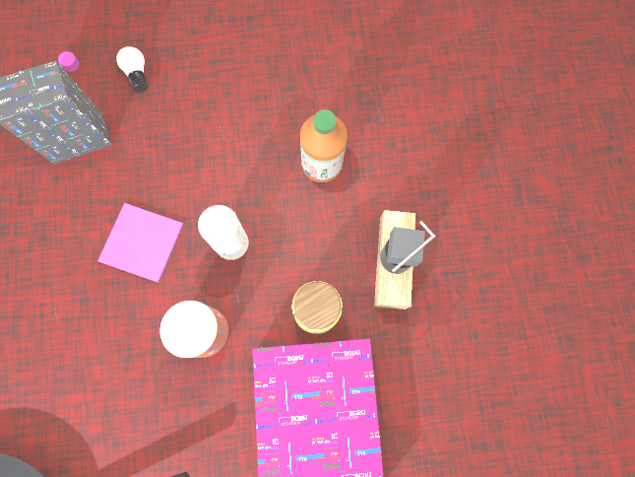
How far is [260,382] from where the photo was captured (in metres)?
0.736

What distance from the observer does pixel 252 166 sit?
0.867 m

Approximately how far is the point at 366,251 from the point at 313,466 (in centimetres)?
31.8

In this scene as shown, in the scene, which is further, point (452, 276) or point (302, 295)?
point (452, 276)

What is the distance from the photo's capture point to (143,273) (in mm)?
821

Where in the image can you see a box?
(48, 112)

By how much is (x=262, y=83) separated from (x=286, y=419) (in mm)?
537

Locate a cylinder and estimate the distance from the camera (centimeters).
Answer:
(68, 61), 87.8 centimeters

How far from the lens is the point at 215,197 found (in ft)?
2.805

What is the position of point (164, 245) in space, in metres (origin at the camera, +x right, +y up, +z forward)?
(-0.235, -0.011, 0.830)

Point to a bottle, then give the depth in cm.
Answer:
[323,146], 73.7 cm

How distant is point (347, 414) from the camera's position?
2.390 feet

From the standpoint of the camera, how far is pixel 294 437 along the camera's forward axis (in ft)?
2.368

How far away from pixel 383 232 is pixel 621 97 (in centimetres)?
50.4

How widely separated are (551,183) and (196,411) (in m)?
0.664

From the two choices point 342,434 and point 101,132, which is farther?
point 101,132

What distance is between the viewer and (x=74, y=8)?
922 millimetres

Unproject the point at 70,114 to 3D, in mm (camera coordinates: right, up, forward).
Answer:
(-344, 172, 749)

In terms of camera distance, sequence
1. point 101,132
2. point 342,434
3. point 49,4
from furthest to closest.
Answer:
point 49,4 > point 101,132 > point 342,434

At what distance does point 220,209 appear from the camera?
71.3 cm
